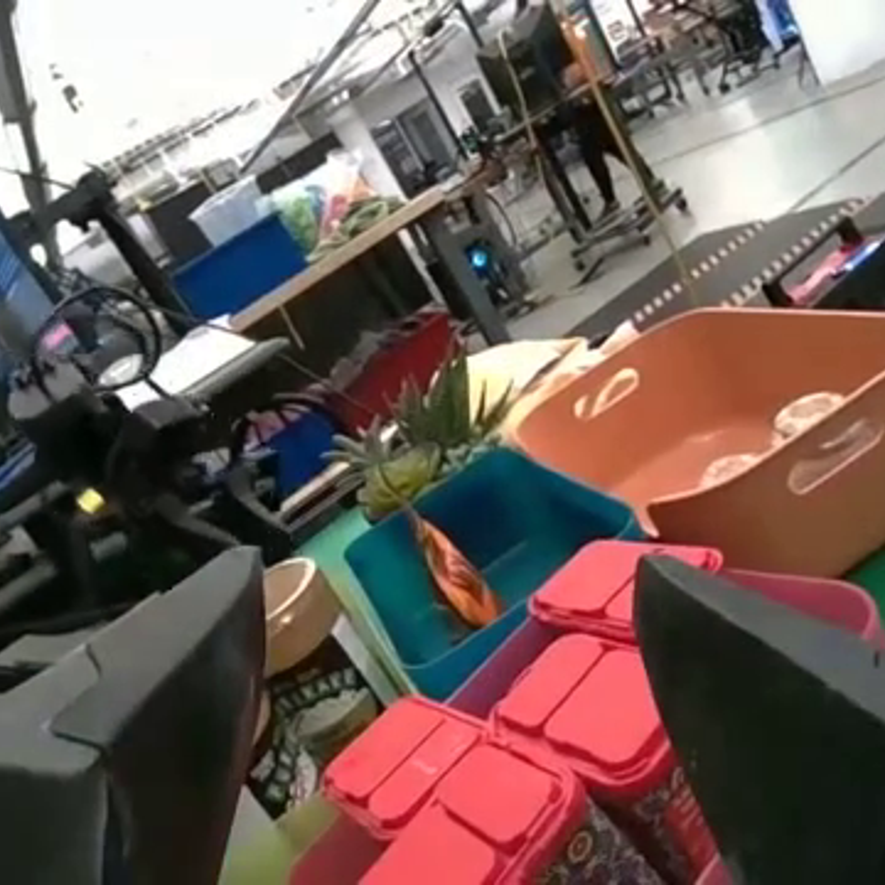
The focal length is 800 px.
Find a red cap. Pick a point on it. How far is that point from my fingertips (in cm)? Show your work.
Where the fingertips would meet: at (458, 584), depth ~ 10.9 cm
Red cap: at (387, 770), depth ~ 24.5 cm
Ahead = object depth - fingertip depth = 24.5 - 10.9 = 13.6 cm
Right of the fingertips ~ -0.9 cm
Down from the fingertips ~ 8.0 cm
Distance = sqrt(ahead**2 + right**2 + down**2) = sqrt(13.6**2 + (-0.9)**2 + 8.0**2) = 15.8 cm
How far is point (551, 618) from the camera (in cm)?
29.0
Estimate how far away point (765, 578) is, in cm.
26.4
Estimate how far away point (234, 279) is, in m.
2.844
